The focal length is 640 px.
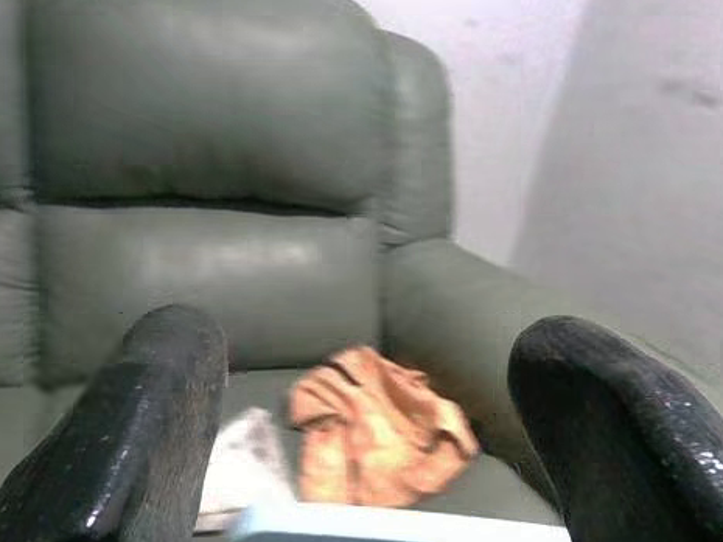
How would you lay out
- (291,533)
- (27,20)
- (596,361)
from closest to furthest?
(596,361) < (291,533) < (27,20)

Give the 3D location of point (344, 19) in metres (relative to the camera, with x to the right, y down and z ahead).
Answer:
(-0.028, -0.395, 1.001)

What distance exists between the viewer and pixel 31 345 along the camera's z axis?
32.96 inches

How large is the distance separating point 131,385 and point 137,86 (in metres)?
0.853

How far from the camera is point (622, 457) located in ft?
0.235

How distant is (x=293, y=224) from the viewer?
3.176 feet

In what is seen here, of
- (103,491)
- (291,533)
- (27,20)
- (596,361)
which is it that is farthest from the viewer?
(27,20)

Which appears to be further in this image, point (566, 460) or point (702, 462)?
point (566, 460)

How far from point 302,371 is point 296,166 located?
0.998 ft

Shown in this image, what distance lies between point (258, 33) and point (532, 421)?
89.4cm

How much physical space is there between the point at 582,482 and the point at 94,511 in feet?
0.196

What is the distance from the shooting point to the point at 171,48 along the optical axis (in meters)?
0.847

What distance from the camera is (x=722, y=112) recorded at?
1.102 meters

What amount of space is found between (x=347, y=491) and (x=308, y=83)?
56.8 cm

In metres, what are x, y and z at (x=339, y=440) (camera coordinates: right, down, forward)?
(-0.028, 0.213, 0.786)

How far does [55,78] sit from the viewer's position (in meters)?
0.822

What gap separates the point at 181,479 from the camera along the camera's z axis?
7.3 centimetres

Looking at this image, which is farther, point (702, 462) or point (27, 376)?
point (27, 376)

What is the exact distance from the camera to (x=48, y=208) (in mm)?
859

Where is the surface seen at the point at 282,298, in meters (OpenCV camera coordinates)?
(-0.117, 0.042, 0.924)

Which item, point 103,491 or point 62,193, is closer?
point 103,491

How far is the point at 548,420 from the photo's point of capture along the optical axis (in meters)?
0.093

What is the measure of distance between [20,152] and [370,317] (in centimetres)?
55.8
